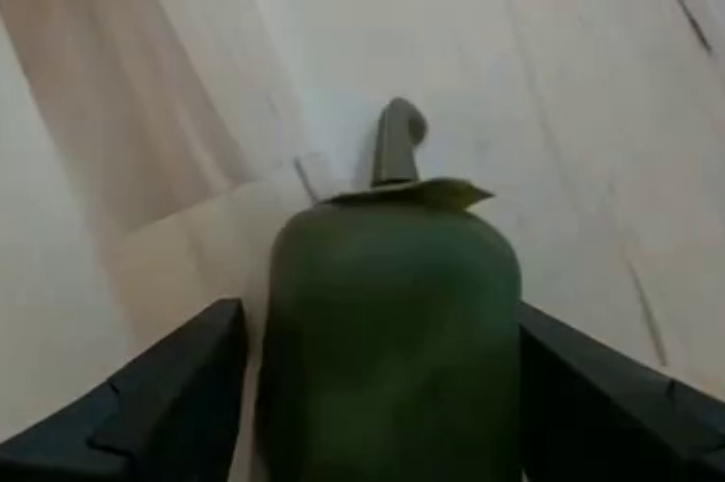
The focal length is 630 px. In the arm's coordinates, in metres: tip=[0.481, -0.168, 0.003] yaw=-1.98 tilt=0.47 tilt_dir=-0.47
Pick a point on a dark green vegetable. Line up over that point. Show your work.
Dark green vegetable: pixel (396, 353)
Spot straight below the gripper: (369, 331)
Error right in the picture ≈ 0.001 m
Error up in the picture ≈ -0.002 m
Picture right, in the arm's axes = (cos(yaw), sin(yaw)) = (cos(-1.98), sin(-1.98)) = (-0.398, -0.917)
Picture up, in the arm's axes = (-sin(yaw), cos(yaw)) = (0.917, -0.398)
Move = error right × picture right + error up × picture up = 0.001 × (-0.398, -0.917) + (-0.002) × (0.917, -0.398) = (-0.002, 0.000) m
Goal = tip + move = (0.481, -0.168) + (-0.002, 0.000) = (0.479, -0.168) m
Distance to move = √((-0.002)² + 0.000²) = 0.002 m
Lined up to begin with (within 0.02 m)? 0.002 < 0.02, so yes
